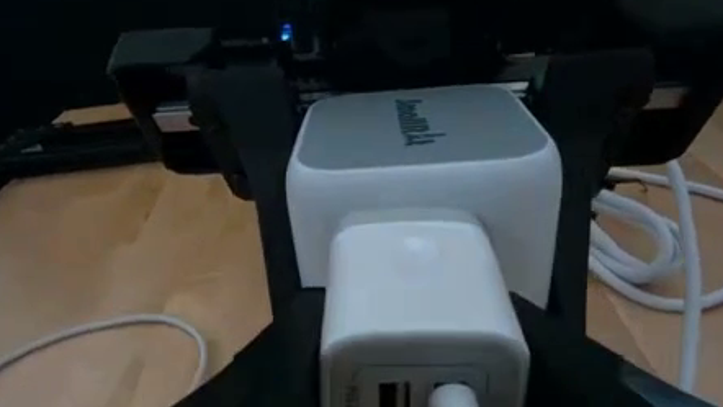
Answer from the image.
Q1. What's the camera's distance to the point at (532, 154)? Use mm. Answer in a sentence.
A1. By my estimate, the point at (532, 154) is 114 millimeters from the camera.

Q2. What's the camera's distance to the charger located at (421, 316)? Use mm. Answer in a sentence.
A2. By my estimate, the charger located at (421, 316) is 82 millimeters from the camera.

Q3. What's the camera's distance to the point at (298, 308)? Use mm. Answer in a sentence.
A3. By my estimate, the point at (298, 308) is 94 millimeters from the camera.

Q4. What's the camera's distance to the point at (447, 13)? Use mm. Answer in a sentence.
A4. By my estimate, the point at (447, 13) is 169 millimeters from the camera.

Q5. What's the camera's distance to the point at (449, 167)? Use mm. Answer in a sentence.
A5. By my estimate, the point at (449, 167) is 114 millimeters from the camera.

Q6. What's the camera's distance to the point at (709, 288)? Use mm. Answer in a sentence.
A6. By my estimate, the point at (709, 288) is 291 millimeters from the camera.

